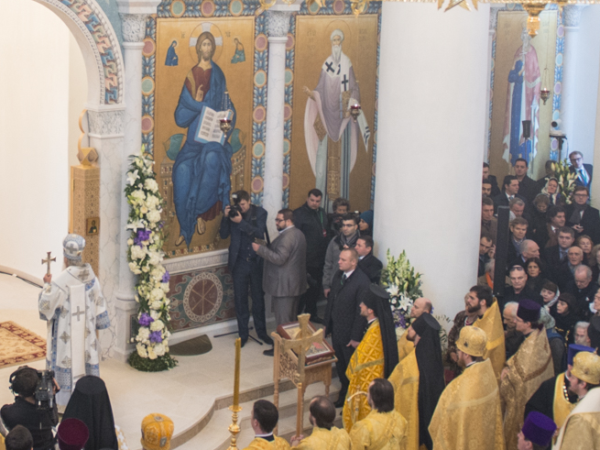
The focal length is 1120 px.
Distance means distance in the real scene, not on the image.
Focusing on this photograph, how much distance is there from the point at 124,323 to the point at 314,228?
8.28 feet

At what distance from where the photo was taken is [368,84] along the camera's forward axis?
14.1 meters

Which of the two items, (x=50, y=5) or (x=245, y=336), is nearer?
(x=50, y=5)

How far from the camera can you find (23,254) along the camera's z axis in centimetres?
1584

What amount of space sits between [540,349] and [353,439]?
218 cm

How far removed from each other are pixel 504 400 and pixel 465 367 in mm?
465

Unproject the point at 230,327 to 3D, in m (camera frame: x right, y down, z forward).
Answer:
(-0.84, 1.20, 13.42)

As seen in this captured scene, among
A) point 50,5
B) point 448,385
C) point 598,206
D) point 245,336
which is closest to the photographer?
point 448,385

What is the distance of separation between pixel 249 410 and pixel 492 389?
3086mm

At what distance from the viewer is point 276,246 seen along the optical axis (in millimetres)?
12409

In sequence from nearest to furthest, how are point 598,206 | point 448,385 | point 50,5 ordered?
point 448,385, point 50,5, point 598,206

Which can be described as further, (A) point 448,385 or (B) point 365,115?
(B) point 365,115

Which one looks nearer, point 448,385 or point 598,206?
point 448,385

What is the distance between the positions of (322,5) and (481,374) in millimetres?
5810

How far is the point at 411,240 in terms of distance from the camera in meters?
12.3

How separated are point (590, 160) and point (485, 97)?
231 inches

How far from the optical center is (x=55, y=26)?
14.7m

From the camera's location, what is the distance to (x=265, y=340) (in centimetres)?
1315

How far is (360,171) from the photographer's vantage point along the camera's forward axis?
14.4 meters

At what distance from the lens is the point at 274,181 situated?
524 inches

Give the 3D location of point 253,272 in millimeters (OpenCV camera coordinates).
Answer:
(-539, 528, 12790)

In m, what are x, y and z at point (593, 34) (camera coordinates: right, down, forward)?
(4.34, -2.89, 17.46)

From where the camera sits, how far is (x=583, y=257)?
39.2 ft
